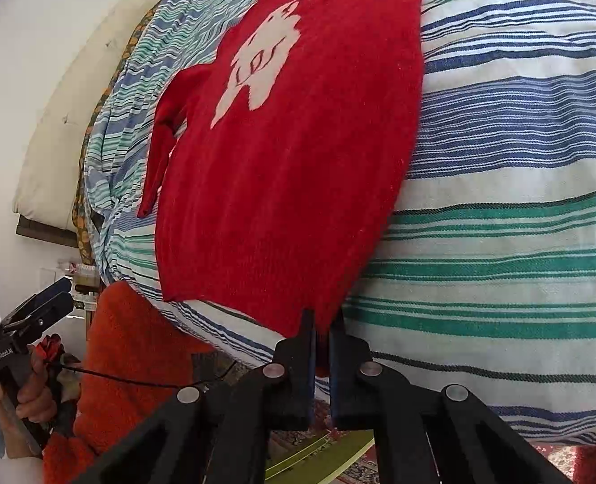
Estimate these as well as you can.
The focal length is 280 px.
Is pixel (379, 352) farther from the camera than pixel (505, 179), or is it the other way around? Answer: pixel (379, 352)
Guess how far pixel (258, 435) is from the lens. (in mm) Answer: 53 mm
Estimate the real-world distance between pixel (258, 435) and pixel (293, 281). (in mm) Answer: 84 mm
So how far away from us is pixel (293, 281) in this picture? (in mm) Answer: 133 mm
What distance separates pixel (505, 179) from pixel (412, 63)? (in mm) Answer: 75 mm
